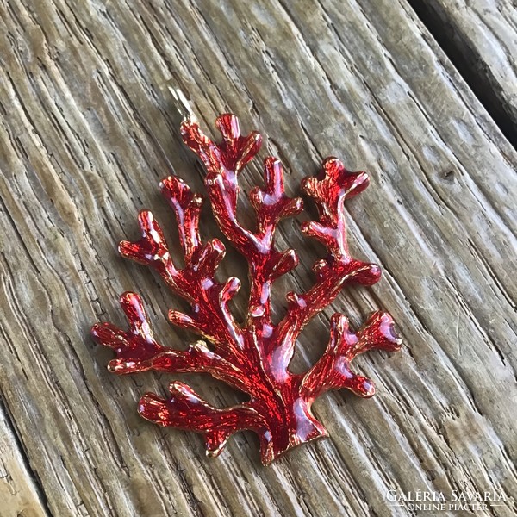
Input: How much is the width of the jewelry piece at pixel <210, 300>?
A: 5.4 cm
B: 10.5 cm
C: 2.8 cm
Output: A
Input: Give the depth of the jewelry piece at pixel <210, 300> relative to the camera.
A: 17.2 cm
B: 26.4 cm
Output: A
